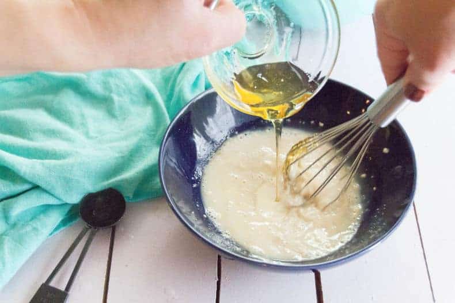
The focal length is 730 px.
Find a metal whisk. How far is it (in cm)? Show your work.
Pixel: (340, 148)
Edge pixels: (292, 190), (403, 92)
Apparent span = sqrt((403 - 292)^2 + (190 - 92)^2) = 148 px
Real span: about 12.4 cm
Depth = focal length * real span / apparent span = 730 * 12.4 / 148 = 61.2 cm
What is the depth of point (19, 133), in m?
0.632
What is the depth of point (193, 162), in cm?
63.0
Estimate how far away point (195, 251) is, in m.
0.579
